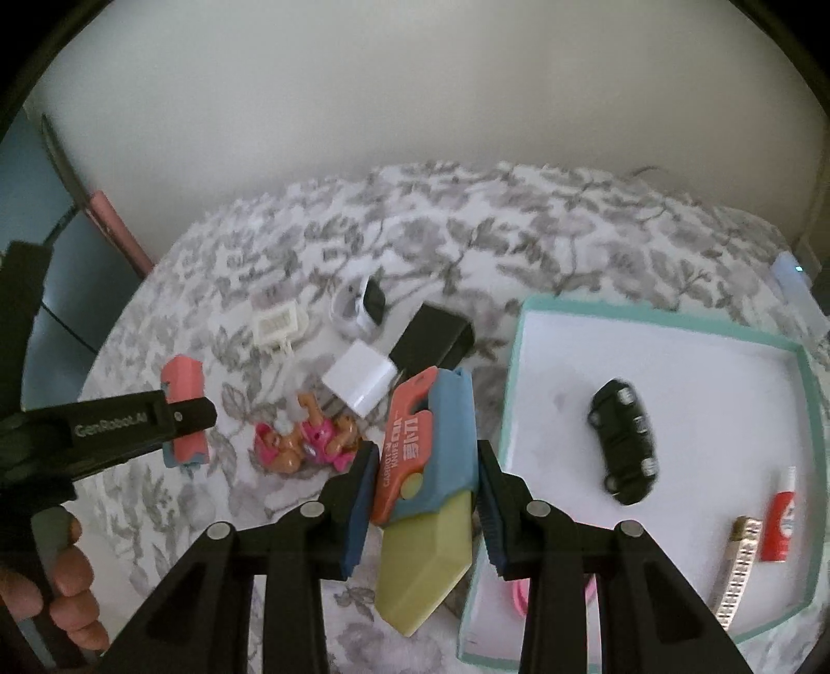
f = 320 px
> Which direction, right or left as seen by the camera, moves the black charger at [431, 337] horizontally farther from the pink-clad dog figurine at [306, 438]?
Right
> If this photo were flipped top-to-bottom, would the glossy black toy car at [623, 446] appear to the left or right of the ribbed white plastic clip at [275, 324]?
Right
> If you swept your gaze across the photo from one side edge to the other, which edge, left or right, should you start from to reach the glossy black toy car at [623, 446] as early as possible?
Right
